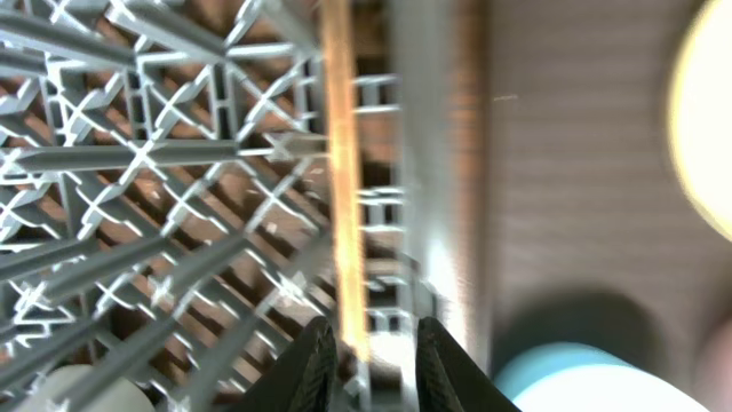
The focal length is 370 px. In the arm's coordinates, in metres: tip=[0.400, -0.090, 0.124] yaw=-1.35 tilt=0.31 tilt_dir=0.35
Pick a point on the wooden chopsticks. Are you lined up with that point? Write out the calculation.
Wooden chopsticks: pixel (343, 206)
Going straight down, the gripper lands at: (376, 236)
Offset right in the image ≈ -0.019 m
Offset up in the image ≈ 0.018 m
Image right, in the arm's axes = (cos(yaw), sin(yaw)) = (cos(-1.35), sin(-1.35)) = (0.219, -0.976)
Image up, in the arm's axes = (-sin(yaw), cos(yaw)) = (0.976, 0.219)
Move = offset right × image right + offset up × image up = -0.019 × (0.219, -0.976) + 0.018 × (0.976, 0.219) = (0.013, 0.022) m
Target = tip + move = (0.400, -0.090) + (0.013, 0.022) = (0.413, -0.068) m
Distance to move = √(0.013² + 0.022²) = 0.026 m
Lined up (within 0.02 m)? 0.026 ≥ 0.02, so no
